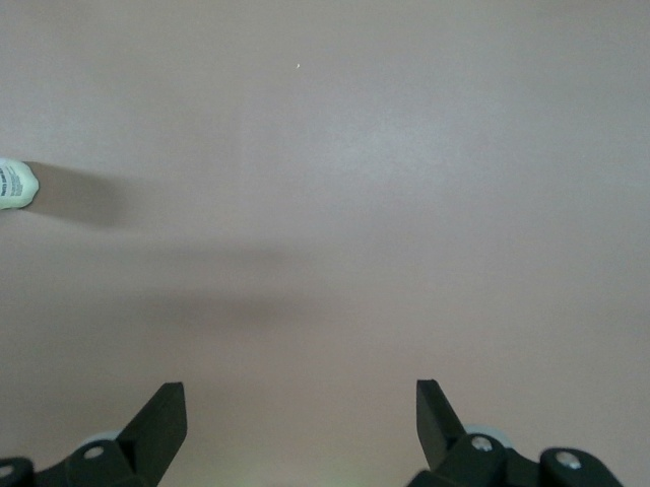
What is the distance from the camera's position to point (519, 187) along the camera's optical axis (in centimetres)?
60.7

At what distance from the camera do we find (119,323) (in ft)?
2.010

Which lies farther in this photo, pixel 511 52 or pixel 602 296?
pixel 602 296

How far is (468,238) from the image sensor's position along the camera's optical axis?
0.615m

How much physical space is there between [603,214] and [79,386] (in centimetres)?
87.9

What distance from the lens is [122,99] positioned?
0.569 metres

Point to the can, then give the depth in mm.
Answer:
[15,185], 527 mm

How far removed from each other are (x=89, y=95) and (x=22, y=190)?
16.3cm

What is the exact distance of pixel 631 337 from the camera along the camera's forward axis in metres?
0.645

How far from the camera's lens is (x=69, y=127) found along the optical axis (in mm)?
571

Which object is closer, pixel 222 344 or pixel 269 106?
pixel 269 106

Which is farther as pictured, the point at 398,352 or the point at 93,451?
the point at 398,352

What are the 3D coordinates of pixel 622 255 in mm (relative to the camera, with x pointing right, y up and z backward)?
(474, -16, -626)

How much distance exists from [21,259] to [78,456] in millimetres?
637

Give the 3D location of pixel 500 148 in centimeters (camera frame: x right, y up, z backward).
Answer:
(26.4, 14.8, -59.8)

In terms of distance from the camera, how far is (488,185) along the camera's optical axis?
60.5 centimetres

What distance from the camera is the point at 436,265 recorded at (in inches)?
24.37

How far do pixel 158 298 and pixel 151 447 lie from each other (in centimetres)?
53.2
